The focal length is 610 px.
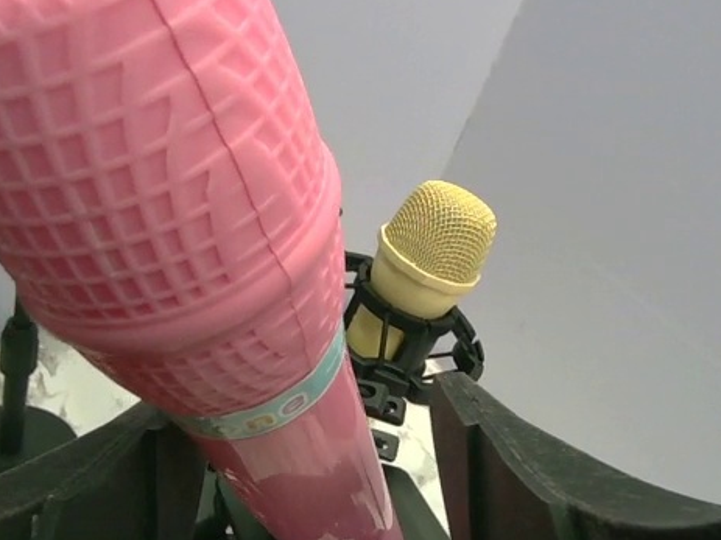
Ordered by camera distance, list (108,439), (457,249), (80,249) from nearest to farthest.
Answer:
(80,249), (108,439), (457,249)

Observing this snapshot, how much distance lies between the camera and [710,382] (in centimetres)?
57.8

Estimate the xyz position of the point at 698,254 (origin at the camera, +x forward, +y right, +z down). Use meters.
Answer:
(0.588, 0.322, -0.014)

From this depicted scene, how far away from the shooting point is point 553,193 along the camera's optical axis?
708 millimetres

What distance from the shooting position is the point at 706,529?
40 millimetres

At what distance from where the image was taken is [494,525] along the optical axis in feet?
0.277

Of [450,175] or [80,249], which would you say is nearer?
[80,249]

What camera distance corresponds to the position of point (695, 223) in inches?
23.26

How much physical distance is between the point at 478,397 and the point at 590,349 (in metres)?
0.605

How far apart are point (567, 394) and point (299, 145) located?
0.689m

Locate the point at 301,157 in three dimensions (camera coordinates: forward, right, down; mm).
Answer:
(71, -7, -13)

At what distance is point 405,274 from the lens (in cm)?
26.5

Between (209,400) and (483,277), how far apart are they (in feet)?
2.378

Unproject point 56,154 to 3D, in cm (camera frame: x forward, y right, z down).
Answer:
(5.6, -2.8, -1.1)

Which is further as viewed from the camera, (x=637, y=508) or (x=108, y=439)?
(x=108, y=439)

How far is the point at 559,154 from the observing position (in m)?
0.703

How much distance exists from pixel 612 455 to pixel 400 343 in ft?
1.583

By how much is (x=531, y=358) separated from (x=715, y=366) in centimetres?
20.4

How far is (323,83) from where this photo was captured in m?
0.646

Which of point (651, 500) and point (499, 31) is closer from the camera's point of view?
point (651, 500)

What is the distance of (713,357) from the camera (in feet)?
1.891

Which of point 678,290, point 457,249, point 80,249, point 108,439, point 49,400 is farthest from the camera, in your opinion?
point 678,290

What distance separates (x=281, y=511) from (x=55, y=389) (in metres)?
0.514
